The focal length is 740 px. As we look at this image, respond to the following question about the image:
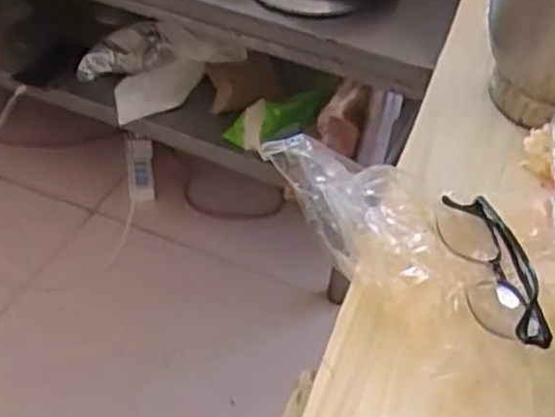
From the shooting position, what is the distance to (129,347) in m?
1.38

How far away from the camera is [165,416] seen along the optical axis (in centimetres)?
128.3

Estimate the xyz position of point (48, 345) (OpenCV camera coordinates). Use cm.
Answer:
(-40.9, 24.7, 132.5)

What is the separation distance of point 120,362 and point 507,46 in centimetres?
96.9

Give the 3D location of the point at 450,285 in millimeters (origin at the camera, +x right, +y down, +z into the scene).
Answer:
(111, 50, 476)

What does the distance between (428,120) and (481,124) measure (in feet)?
0.17

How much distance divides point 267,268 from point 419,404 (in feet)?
3.70

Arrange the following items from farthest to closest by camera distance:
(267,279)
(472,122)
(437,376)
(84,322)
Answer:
(267,279) → (84,322) → (472,122) → (437,376)

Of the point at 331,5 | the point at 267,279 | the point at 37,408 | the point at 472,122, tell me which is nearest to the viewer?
the point at 472,122

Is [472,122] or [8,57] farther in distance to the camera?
[8,57]

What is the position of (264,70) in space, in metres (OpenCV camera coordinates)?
(-0.024, -0.243, 1.337)

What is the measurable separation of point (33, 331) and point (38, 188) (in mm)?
382

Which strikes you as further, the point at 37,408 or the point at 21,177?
the point at 21,177

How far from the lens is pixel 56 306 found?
138.3 centimetres

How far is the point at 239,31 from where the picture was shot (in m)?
1.08

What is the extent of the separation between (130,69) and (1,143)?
47.4 centimetres

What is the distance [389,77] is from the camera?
3.461 feet

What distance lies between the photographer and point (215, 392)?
1329 millimetres

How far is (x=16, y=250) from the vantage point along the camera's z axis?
147.3cm

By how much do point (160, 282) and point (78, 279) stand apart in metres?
0.16

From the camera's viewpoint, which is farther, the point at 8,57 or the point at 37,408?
the point at 8,57

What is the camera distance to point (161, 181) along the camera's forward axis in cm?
164.2

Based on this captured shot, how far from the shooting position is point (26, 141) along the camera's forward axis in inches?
67.38
